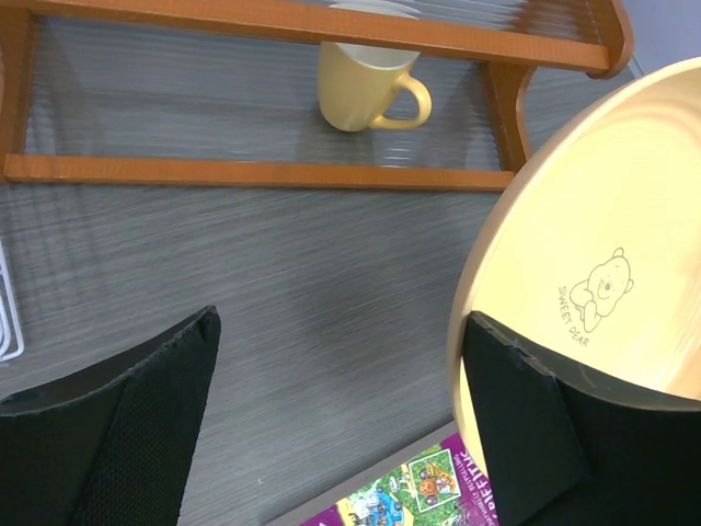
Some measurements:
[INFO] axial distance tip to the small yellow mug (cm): 25.2
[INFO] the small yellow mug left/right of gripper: right
